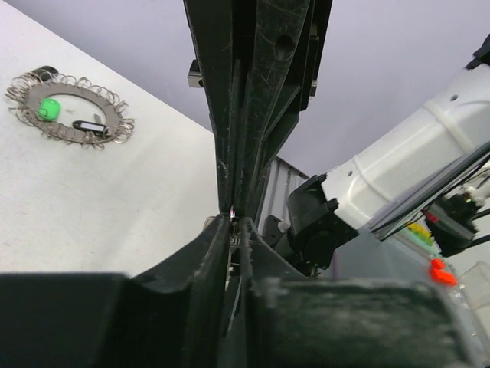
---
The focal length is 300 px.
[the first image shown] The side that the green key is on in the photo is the left.
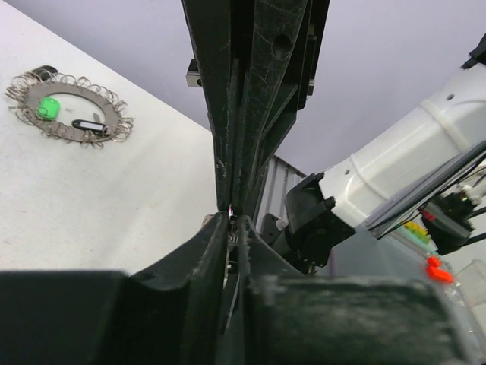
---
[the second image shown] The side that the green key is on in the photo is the left.
